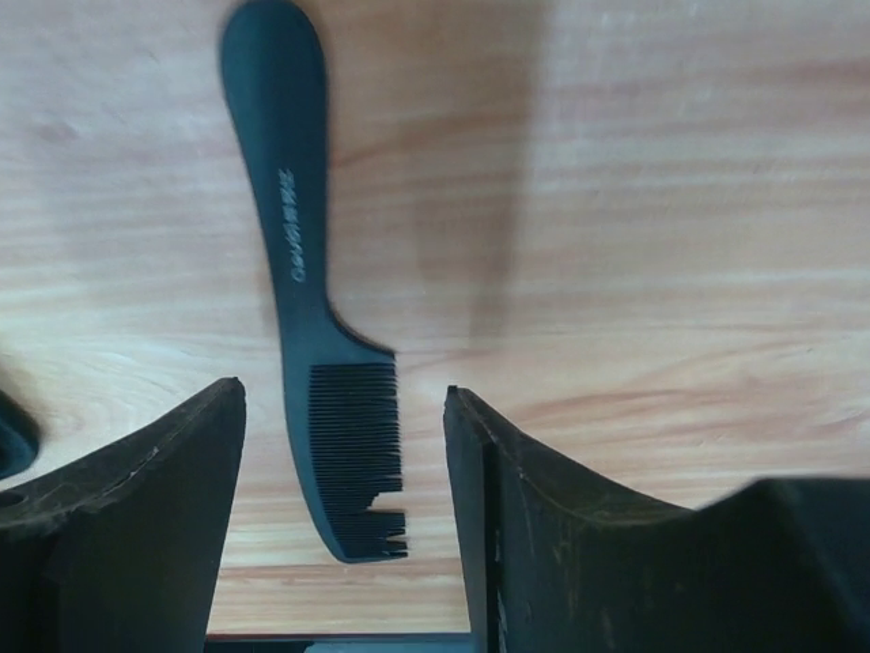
What's the distance from my viewpoint to the black comb near <340, 402>? No need to be exact. Don't use digits.
One hundred eighty millimetres
Hey, is the hand aimed at the black comb near <340, 402> to within about 15 millimetres?
No
